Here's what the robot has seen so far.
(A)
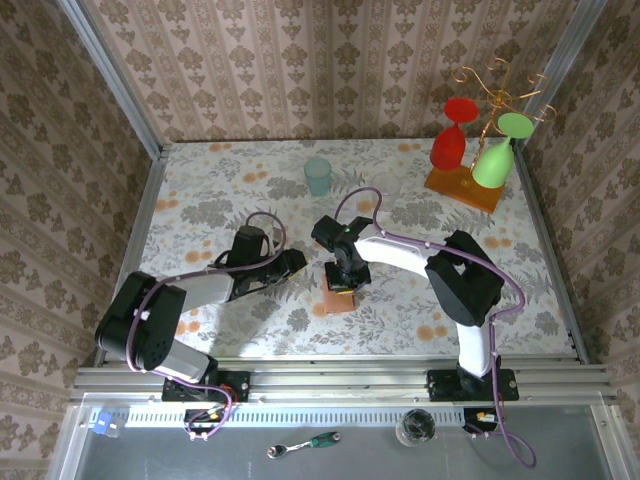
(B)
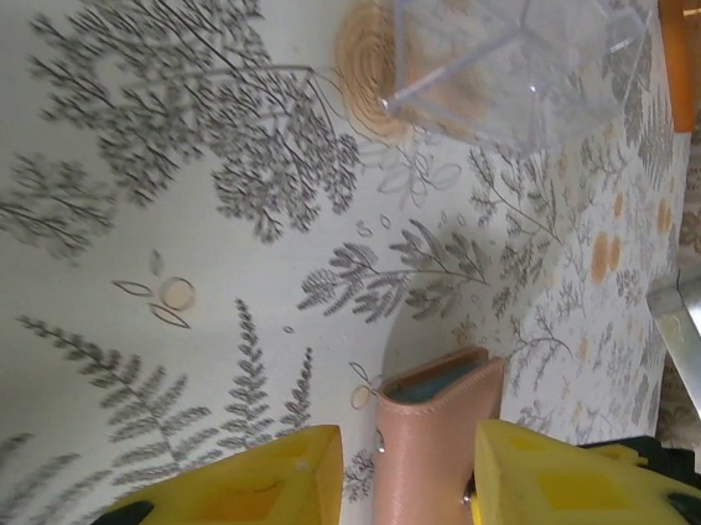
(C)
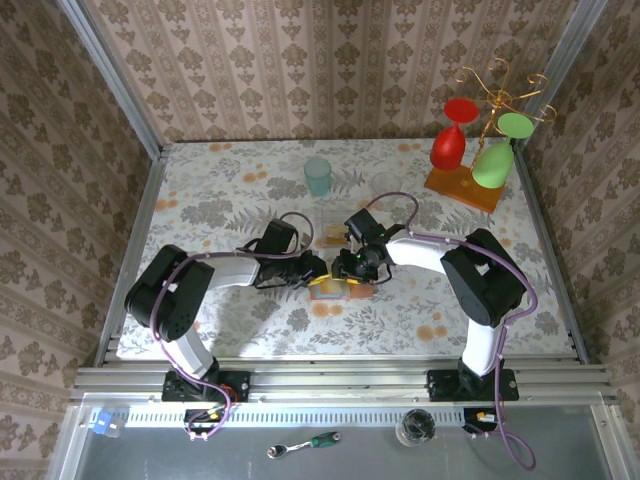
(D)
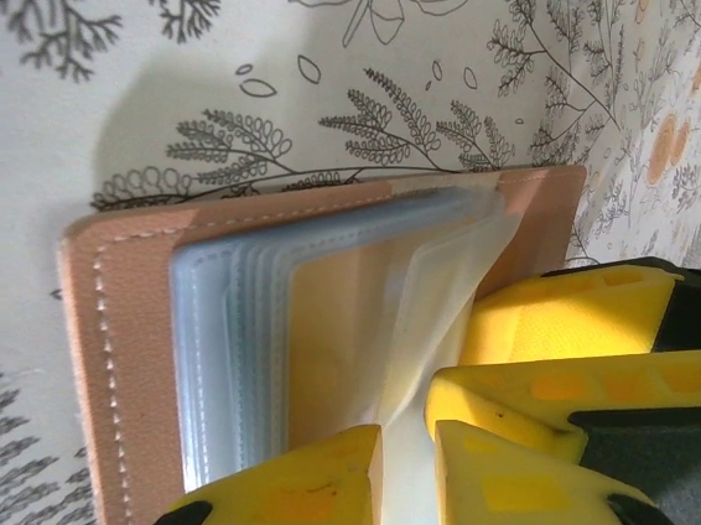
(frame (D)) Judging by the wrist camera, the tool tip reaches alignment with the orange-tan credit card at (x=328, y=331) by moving up.
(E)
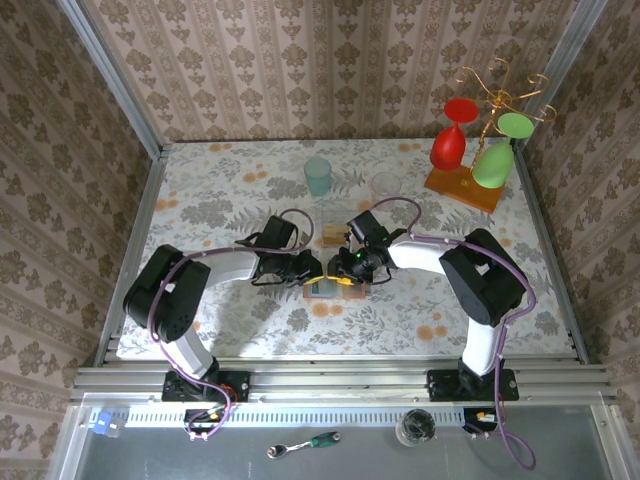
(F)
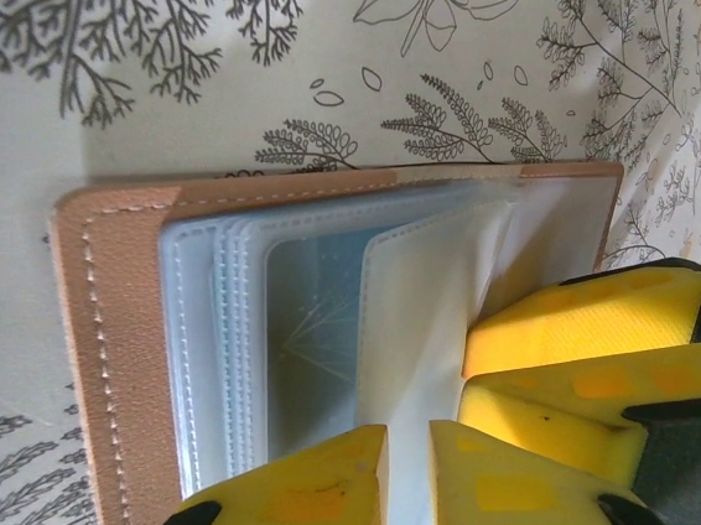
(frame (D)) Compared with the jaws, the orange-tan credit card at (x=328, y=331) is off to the left.
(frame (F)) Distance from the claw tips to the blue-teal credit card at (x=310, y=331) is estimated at 1.2 inches.
